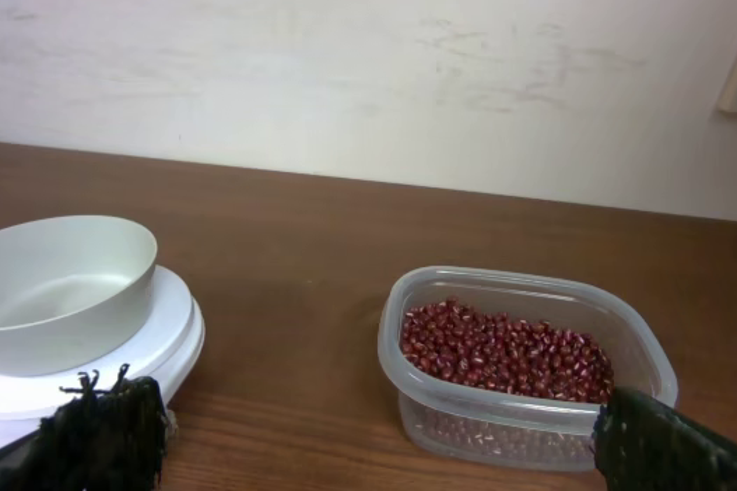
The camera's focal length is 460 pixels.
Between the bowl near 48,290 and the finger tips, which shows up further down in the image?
In the image, the finger tips appear further down.
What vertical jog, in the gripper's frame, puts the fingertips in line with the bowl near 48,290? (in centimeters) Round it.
The gripper's vertical error to the bowl near 48,290, expressed in its own frame, is 9 cm down.
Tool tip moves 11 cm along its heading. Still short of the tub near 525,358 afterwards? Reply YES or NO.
YES.
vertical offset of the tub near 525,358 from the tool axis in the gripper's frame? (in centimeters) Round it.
The up/down move of the end effector in its own frame that lines it up with the tub near 525,358 is 12 cm down.
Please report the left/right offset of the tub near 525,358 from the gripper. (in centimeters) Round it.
For the tub near 525,358: 9 cm to the right.
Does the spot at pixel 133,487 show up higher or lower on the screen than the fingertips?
The spot at pixel 133,487 is lower in the picture.
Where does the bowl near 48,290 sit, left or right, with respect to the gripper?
Left, that's it.
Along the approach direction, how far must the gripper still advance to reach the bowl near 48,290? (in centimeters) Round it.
That'd be 19 cm.
